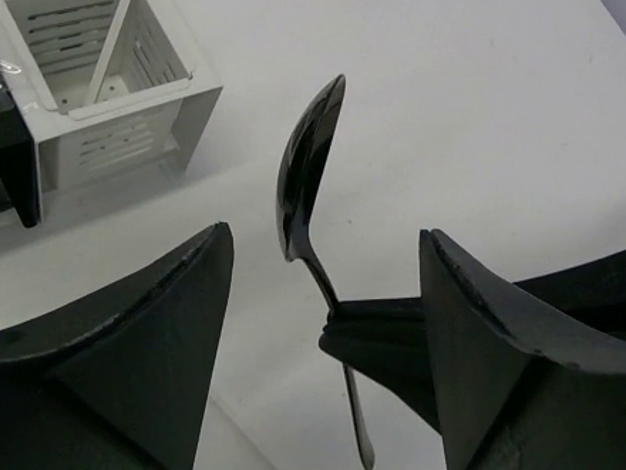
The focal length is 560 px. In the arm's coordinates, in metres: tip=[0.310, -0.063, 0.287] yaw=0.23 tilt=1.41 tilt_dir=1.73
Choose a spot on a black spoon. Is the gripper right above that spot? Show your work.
Black spoon: at (305, 160)
Going straight down, the gripper lands at: (165, 383)
Error right in the picture ≈ -0.009 m, after correcting for the viewing angle (in raw pixels, the point is right of the landing spot)
Error up in the picture ≈ 0.017 m
Picture right, in the arm's axes = (cos(yaw), sin(yaw)) = (cos(0.23), sin(0.23)) = (0.974, 0.228)
Picture up, in the arm's axes = (-sin(yaw), cos(yaw)) = (-0.228, 0.974)
Move = error right × picture right + error up × picture up = -0.009 × (0.974, 0.228) + 0.017 × (-0.228, 0.974) = (-0.013, 0.015) m
New position = tip + move = (0.310, -0.063) + (-0.013, 0.015) = (0.297, -0.048) m
Distance to move = √((-0.013)² + 0.015²) = 0.01985 m
Lined up (within 0.02 m)? 0.01985 < 0.02, so yes
